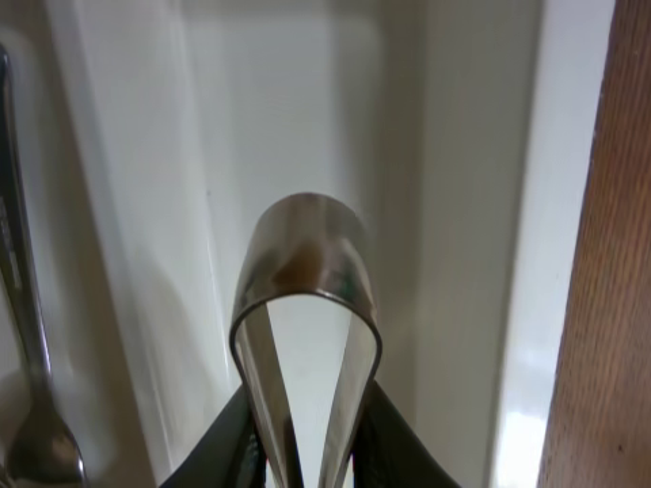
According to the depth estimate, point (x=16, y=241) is 0.142 m from the camera.
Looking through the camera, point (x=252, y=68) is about 0.135 m away.
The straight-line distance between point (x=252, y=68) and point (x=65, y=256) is 0.088 m.
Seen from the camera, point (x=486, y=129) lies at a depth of 0.147 m.
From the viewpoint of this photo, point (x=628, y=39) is 0.147 m away.
